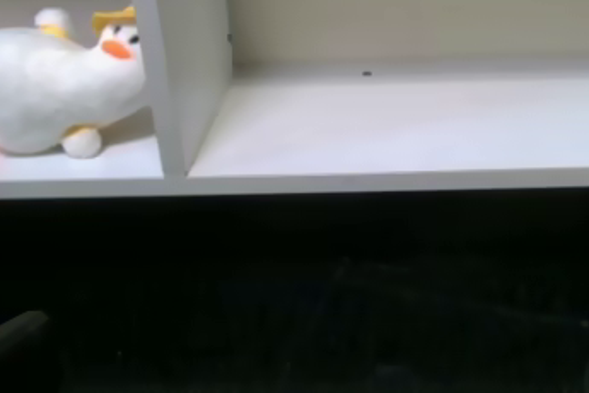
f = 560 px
With 12 o'clock as straight ahead, which is closer to the direction of the white duck plush @ (48, 87) for a viewer at the camera looking where it looks: 3 o'clock or 9 o'clock?

9 o'clock.

To centre the white duck plush @ (48, 87) in the shot, which way should the camera pan, left or right?

Left.

